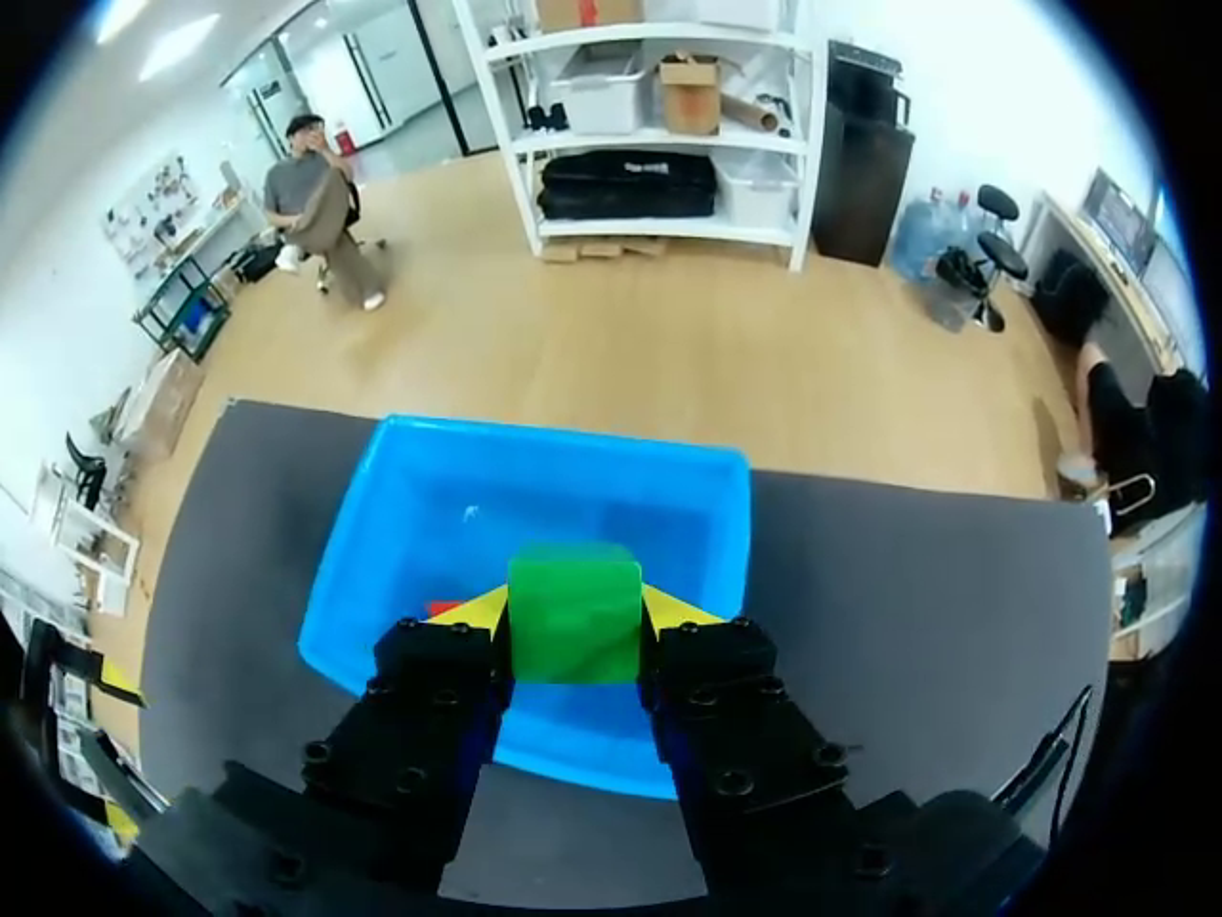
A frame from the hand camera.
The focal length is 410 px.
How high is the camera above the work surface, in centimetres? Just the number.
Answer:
24.9
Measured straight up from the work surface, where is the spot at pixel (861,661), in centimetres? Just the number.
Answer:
0.0
